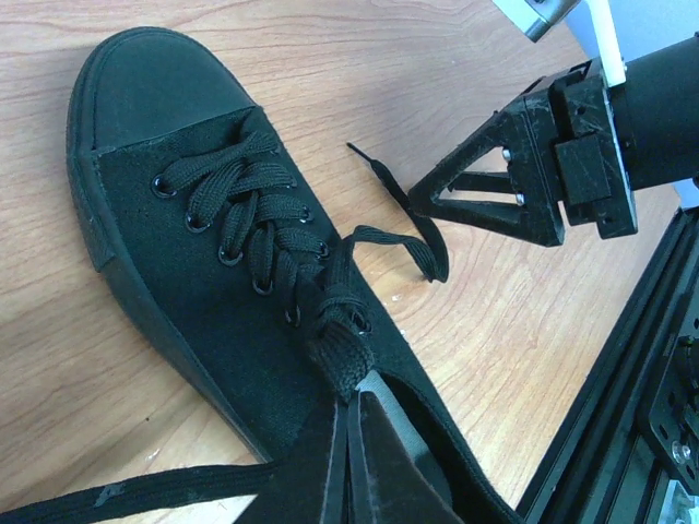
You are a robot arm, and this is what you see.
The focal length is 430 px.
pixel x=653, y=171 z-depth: 17.9cm.
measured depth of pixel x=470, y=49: 37.4cm.
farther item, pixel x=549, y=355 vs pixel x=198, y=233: Pixel x=549, y=355.
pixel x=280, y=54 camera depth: 25.5cm.
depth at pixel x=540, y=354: 28.6cm.
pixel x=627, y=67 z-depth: 17.9cm.
